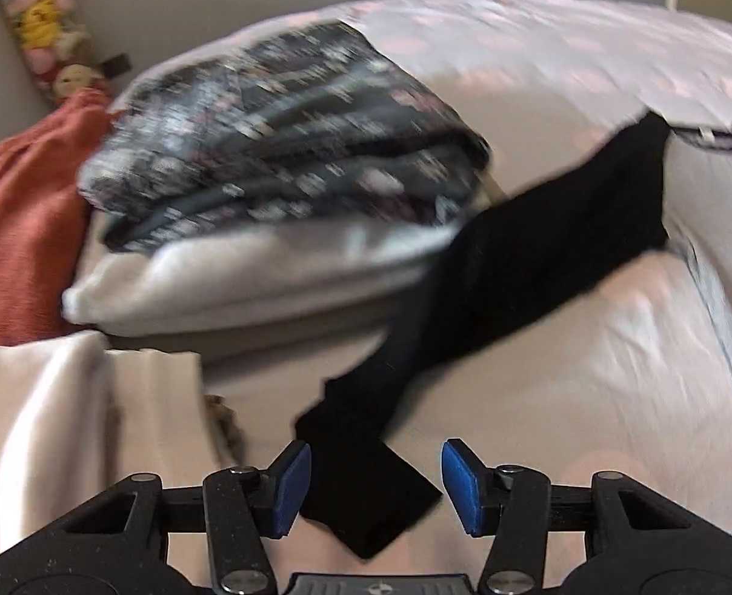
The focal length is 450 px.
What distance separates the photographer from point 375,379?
258mm

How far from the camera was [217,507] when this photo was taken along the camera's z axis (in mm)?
79

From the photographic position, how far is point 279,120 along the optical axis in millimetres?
228

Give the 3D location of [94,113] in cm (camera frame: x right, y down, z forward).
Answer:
(-24.6, -17.4, 33.3)

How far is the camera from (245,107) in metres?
0.240

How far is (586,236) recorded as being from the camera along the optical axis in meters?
0.317

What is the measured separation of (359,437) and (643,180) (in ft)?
1.123

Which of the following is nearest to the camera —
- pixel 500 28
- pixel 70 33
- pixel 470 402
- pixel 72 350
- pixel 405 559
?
pixel 72 350

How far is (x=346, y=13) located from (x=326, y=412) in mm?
916

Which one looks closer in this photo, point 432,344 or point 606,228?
point 432,344

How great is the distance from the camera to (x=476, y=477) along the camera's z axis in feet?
0.326

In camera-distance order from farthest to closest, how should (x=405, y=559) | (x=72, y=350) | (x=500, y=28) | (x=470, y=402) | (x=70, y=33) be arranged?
(x=70, y=33) → (x=500, y=28) → (x=470, y=402) → (x=405, y=559) → (x=72, y=350)

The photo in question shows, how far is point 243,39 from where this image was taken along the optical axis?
0.864 m

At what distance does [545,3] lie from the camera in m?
0.788

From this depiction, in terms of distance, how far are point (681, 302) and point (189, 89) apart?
1.332 feet

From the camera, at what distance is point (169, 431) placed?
6.94 inches

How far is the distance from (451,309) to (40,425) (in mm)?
224

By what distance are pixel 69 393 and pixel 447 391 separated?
0.211 meters

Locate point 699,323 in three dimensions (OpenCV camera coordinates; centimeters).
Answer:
(24.8, 1.3, 27.0)

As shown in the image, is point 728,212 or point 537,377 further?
point 728,212

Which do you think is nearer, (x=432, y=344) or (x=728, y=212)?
(x=432, y=344)

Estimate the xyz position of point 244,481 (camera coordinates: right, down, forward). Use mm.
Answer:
(-28, 41, 92)

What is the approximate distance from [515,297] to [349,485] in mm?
159
